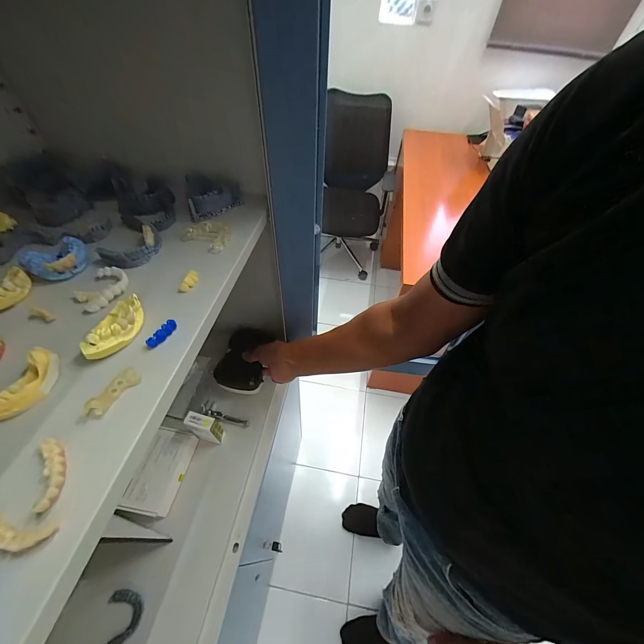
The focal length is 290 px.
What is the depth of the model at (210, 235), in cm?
37.4
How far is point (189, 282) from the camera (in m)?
0.312
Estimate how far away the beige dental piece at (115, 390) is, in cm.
23.4
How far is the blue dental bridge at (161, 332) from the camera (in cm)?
27.2
